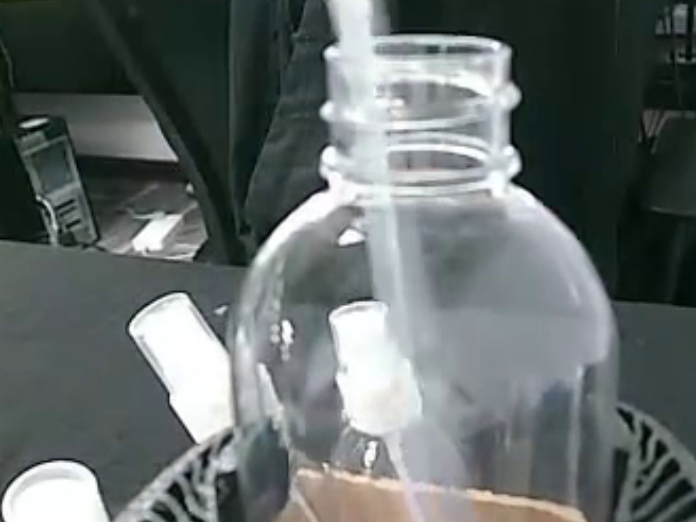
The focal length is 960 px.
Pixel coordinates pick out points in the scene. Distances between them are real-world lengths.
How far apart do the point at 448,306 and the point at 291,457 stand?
25mm

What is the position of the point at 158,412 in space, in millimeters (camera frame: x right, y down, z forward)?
(-91, 74, 483)

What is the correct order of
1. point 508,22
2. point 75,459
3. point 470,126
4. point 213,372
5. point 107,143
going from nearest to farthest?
point 470,126 < point 213,372 < point 75,459 < point 508,22 < point 107,143

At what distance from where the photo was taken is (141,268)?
24.86 inches

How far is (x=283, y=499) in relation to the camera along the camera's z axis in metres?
0.113

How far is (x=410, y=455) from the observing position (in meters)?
0.108

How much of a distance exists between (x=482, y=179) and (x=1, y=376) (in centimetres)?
48.4

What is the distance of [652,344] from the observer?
17.86 inches

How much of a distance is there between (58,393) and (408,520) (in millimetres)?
436

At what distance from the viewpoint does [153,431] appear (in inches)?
18.46

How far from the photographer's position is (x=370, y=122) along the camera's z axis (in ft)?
0.337

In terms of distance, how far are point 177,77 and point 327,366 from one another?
71.8 centimetres

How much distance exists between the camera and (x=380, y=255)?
10.5cm

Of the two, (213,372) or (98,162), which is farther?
(98,162)

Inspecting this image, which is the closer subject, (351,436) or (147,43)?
(351,436)

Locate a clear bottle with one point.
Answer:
(421, 463)

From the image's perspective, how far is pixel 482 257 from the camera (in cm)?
10.6

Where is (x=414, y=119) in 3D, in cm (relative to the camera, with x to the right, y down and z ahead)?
(0.7, -1.5, 10.2)
